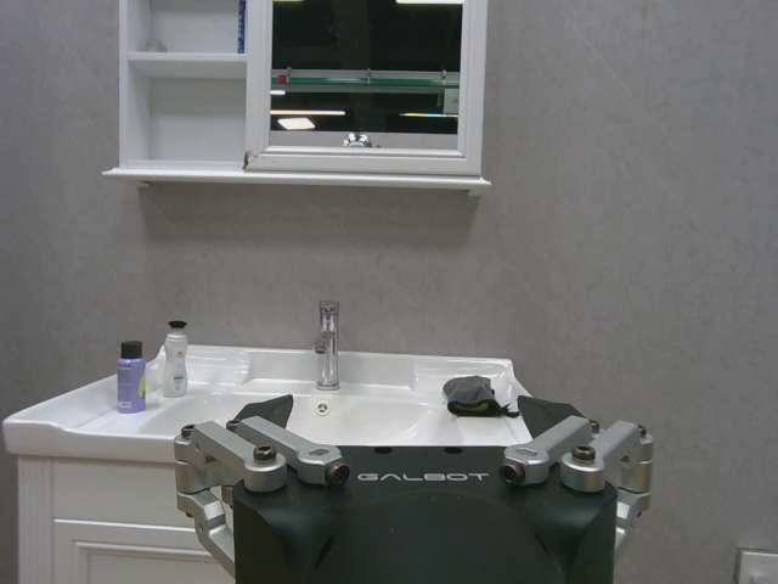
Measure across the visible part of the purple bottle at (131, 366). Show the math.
Physical size ~ 12.7 cm
Endpoints: (131, 341), (131, 413)
Size in the image = 413 - 341 = 72 px
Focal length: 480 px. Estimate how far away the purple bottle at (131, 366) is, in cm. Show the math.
Depth = focal length * physical size / size in the image = 480 * 12.7 / 72 = 84.7 cm
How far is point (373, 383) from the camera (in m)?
1.066
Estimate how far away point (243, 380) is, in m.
1.045
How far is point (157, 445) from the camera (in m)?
0.638
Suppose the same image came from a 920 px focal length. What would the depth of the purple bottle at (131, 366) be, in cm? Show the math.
Depth = focal length * physical size / size in the image = 920 * 12.7 / 72 = 162.3 cm
